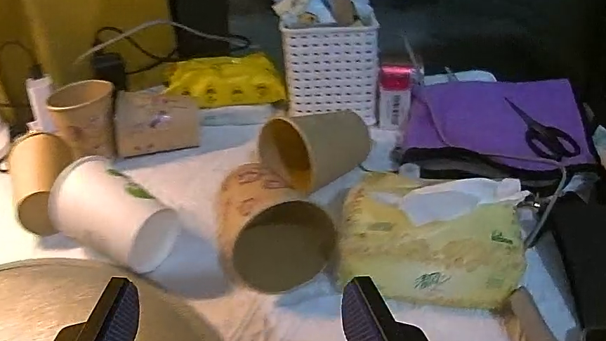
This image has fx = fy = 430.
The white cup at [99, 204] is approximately 6 centimeters in width.
